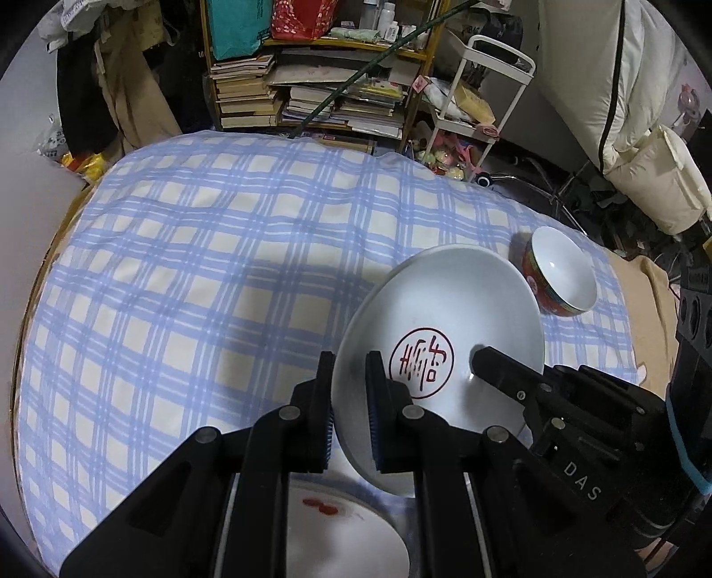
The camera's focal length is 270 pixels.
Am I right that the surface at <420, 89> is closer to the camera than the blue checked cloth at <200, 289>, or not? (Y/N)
N

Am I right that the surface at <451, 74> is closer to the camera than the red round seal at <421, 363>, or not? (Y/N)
N

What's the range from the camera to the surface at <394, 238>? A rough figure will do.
27 cm

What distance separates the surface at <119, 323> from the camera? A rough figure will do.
19 cm

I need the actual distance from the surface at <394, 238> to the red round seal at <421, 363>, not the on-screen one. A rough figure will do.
15 cm

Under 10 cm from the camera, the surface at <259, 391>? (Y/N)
N

